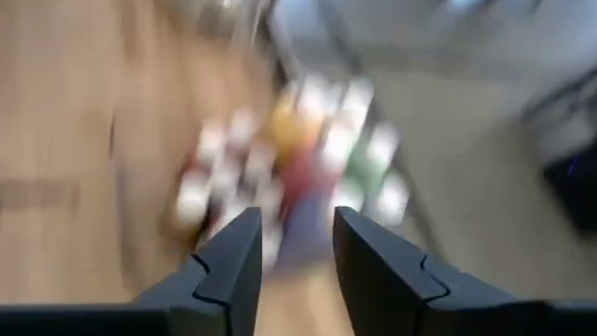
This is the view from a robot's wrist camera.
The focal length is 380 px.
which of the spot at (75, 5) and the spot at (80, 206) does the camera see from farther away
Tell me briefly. the spot at (75, 5)
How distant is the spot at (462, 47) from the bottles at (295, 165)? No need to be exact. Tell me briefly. My estimate is 283 cm.
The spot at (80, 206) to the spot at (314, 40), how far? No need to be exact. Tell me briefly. I get 190 cm.
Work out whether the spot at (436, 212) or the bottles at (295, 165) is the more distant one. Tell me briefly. That's the spot at (436, 212).
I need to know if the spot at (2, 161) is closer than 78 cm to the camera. Yes.
